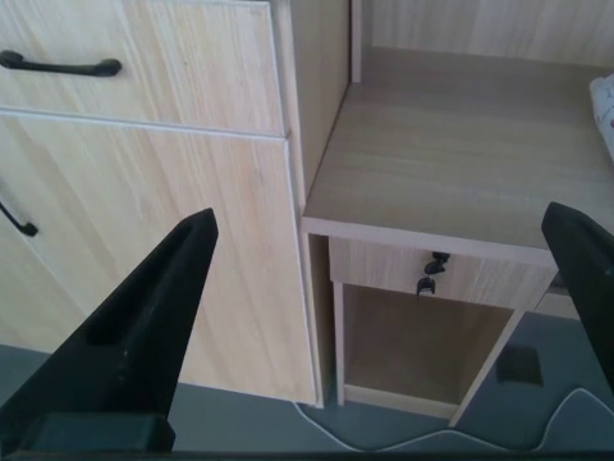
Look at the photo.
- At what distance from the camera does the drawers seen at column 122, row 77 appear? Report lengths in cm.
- About 39.4 cm.
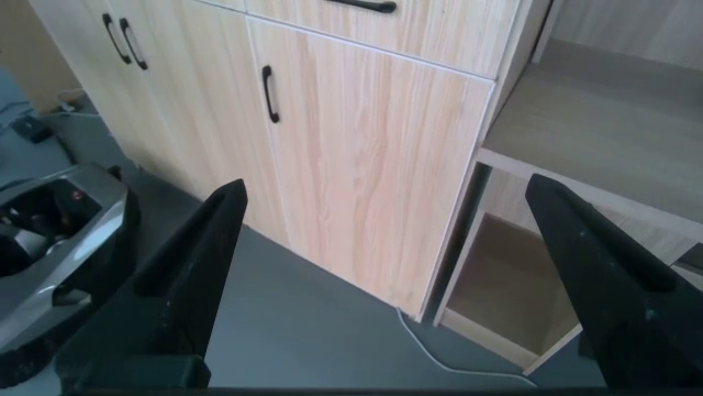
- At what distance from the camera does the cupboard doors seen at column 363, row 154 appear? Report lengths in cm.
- About 65.5 cm.
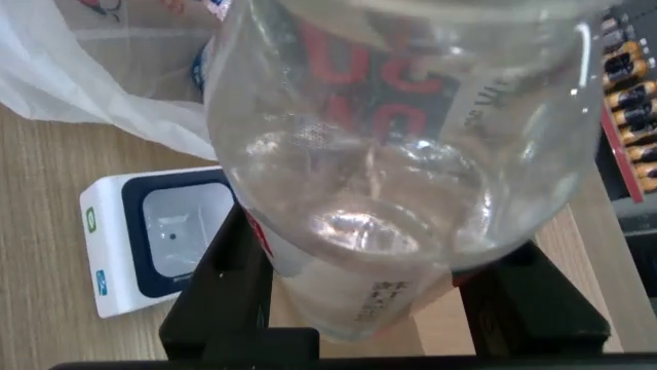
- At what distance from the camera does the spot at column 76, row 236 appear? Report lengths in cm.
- About 25.3 cm.
